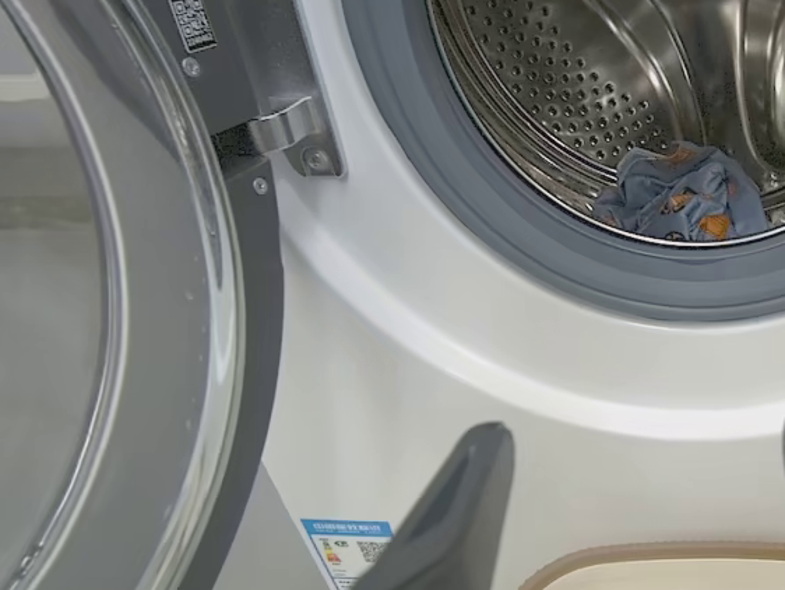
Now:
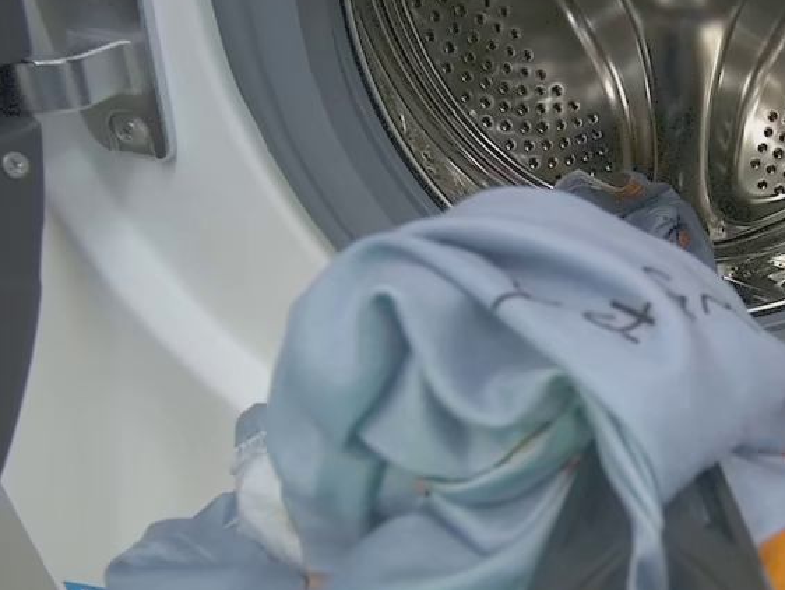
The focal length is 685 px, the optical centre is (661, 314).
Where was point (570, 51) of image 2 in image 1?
[616, 52]
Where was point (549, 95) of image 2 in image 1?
[604, 93]
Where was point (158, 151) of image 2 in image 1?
[336, 172]
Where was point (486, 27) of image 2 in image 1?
[543, 46]
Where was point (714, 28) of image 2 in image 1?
[732, 3]
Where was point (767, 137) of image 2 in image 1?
out of view
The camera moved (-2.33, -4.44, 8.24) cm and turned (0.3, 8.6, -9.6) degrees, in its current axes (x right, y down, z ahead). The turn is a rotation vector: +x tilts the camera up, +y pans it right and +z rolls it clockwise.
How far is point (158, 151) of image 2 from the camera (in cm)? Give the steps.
In image 1: (336, 172)
Lens distortion: too large to triangulate
Estimated depth ≈ 23.9 cm
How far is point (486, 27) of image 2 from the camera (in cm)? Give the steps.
In image 1: (543, 46)
Lens distortion: small
Corrected for the turn = (543, 46) rotated by (-0.3, -8.6, 9.6) degrees = (483, 16)
Disparity in y = 16 - 27 = -11 px
Pixels from centre = 16 - 314 = -298 px
Depth = (focal length * move down - pixels from centre * move ahead) / disparity = (685 * (-4.44) - (-298) * 8.24) / (-11) = (-3041.4 - (-2455.52)) / (-11) = -585.88 / (-11) = 53.3 cm
